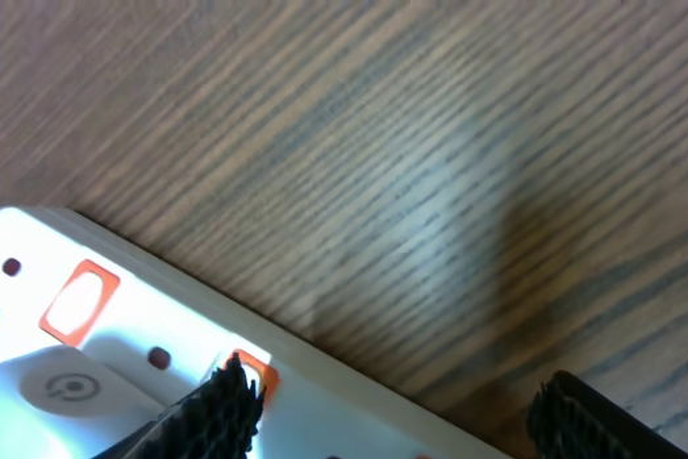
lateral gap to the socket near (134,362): Left by 7 centimetres
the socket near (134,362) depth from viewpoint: 11 centimetres
